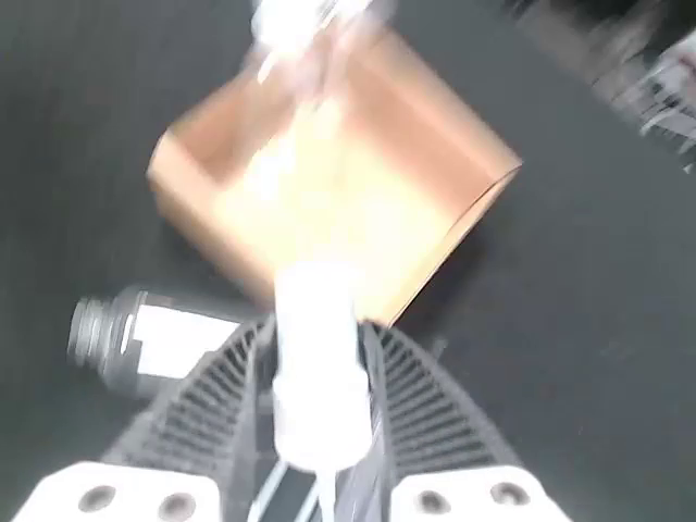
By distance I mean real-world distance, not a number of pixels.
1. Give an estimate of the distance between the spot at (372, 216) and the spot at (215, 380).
24.1cm
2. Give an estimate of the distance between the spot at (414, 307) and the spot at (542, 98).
21.8cm
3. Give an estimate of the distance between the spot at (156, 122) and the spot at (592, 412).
34.3cm
